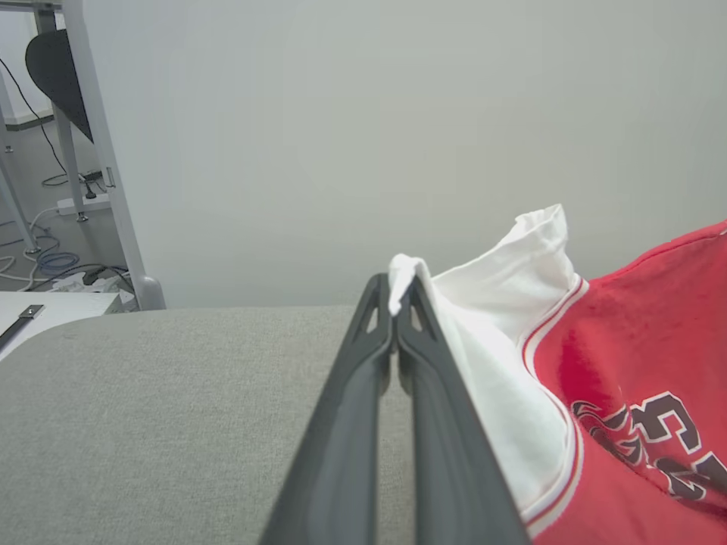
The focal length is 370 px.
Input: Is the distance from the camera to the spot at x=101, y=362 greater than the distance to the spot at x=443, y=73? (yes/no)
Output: No.
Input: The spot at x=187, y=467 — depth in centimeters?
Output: 29.8 cm.
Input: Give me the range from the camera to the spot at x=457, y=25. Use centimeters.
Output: 49.6 cm.
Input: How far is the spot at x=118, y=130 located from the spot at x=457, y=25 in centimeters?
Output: 53.0 cm.
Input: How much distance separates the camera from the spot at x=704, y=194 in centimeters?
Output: 65.1 cm.
